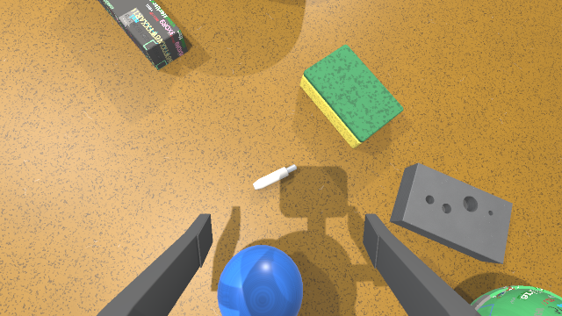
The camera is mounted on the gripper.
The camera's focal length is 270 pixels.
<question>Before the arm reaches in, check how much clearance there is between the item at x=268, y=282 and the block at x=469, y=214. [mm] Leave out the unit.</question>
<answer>107</answer>
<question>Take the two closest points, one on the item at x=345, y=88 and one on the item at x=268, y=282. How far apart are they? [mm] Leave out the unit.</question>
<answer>127</answer>
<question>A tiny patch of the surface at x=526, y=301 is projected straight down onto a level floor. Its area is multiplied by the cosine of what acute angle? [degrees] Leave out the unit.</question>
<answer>47</answer>
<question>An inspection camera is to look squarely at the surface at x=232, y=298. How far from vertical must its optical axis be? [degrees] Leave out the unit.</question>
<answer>39</answer>
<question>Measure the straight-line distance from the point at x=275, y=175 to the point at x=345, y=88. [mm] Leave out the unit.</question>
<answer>113</answer>
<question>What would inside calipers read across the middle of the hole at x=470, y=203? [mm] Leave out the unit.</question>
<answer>15</answer>
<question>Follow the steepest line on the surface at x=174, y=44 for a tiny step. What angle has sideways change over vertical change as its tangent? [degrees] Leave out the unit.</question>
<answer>0</answer>
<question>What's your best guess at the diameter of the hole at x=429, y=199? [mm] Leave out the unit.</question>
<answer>9</answer>
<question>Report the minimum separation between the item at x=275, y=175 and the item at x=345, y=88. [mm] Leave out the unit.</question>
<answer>61</answer>
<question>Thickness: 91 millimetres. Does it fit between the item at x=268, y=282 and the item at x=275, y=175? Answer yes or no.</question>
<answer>No.</answer>
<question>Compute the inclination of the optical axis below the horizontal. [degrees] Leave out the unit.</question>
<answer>74</answer>
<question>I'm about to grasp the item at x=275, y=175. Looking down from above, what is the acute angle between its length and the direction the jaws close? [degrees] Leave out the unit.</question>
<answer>28</answer>
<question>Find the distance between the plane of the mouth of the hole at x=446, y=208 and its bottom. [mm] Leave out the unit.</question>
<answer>9</answer>
